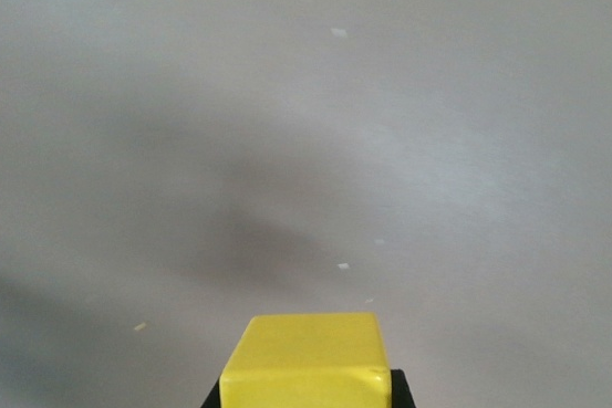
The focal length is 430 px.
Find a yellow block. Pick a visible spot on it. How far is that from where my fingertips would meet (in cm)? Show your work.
Where the fingertips would meet: pixel (313, 389), depth ≈ 16.4 cm
Yellow block: pixel (306, 378), depth ≈ 12.9 cm
Forward = object depth - fingertip depth = 12.9 - 16.4 = -3.5 cm
Right of the fingertips ≈ 0.0 cm
Down from the fingertips ≈ -1.6 cm
Distance = √(forward² + right² + down²) = √((-3.5)² + 0.0² + (-1.6)²) = 3.8 cm
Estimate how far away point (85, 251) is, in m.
0.332
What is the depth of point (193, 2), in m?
0.297
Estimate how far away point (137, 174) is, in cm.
32.1
